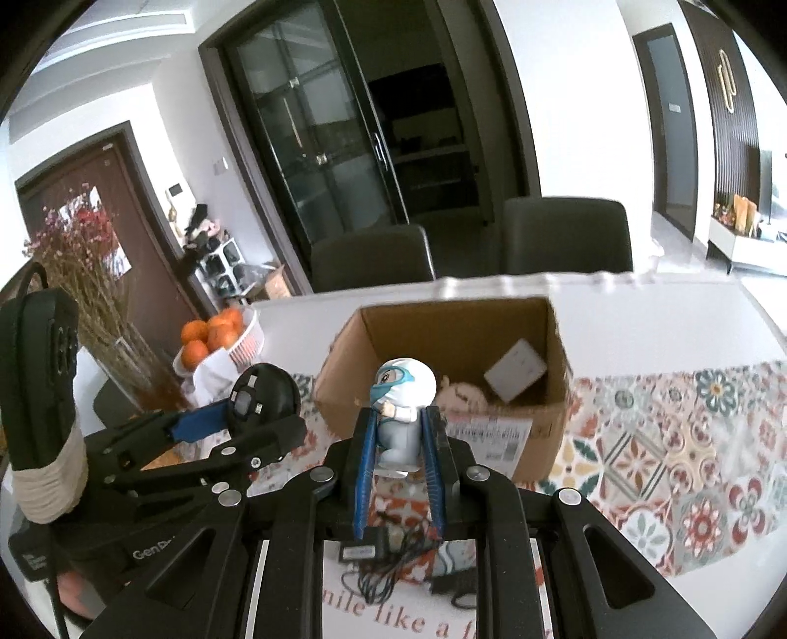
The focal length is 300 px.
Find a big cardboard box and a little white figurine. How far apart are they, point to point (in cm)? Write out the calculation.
Big cardboard box: at (457, 338), depth ≈ 36.6 cm
Little white figurine: at (406, 385), depth ≈ 11.7 cm
Difference in the image plane ≈ 7.2 cm
Depth difference = 36.6 - 11.7 = 24.9 cm
Distance = √(difference in the image plane² + depth difference²) = √(7.2² + 24.9²) = 25.9 cm
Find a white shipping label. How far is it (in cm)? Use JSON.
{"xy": [496, 440], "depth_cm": 24.0}
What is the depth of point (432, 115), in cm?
246.2
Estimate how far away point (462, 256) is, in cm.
223.3
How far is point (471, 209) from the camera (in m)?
3.023
